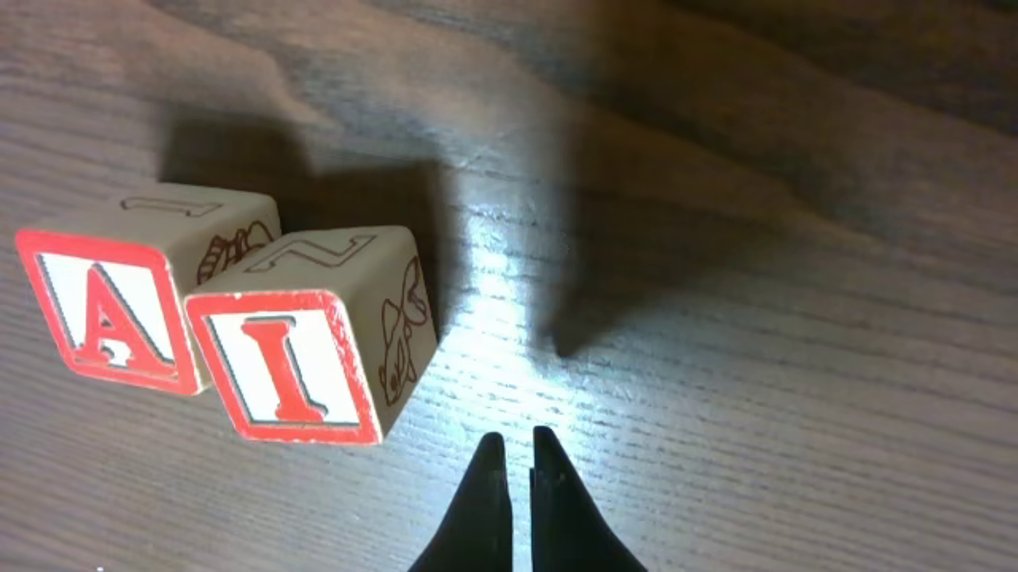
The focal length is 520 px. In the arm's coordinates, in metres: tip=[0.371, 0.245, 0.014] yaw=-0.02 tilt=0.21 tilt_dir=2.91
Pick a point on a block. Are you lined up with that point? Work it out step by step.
Block: pixel (118, 256)
Where the gripper would land: (524, 403)
Offset right in the image ≈ -0.063 m
Offset up in the image ≈ 0.041 m
Image right, in the arm's axes = (cos(yaw), sin(yaw)) = (cos(-0.02), sin(-0.02)) = (1.000, -0.020)
Image up, in the arm's axes = (-sin(yaw), cos(yaw)) = (0.020, 1.000)
Move = offset right · image right + offset up · image up = -0.063 · (1.000, -0.020) + 0.041 · (0.020, 1.000) = (-0.062, 0.042) m
Target = tip + move = (0.371, 0.245) + (-0.062, 0.042) = (0.309, 0.287) m
Length of the move = √((-0.062)² + 0.042²) = 0.075 m
Lined up (within 0.02 m)? 0.075 ≥ 0.02, so no
